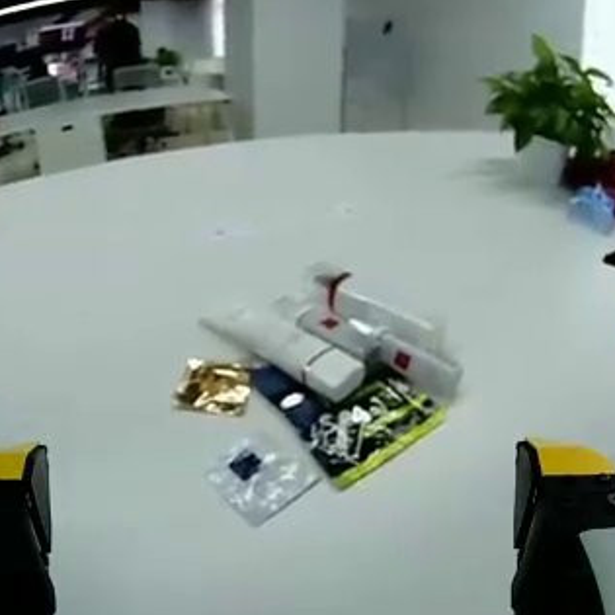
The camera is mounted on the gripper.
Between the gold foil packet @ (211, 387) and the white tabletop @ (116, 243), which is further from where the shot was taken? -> The white tabletop.
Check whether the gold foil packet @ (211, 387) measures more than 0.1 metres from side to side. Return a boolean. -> False
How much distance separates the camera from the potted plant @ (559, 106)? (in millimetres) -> 766 millimetres.
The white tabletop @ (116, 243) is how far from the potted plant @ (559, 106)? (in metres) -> 1.017 metres.
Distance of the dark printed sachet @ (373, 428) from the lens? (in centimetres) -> 30.6 centimetres.
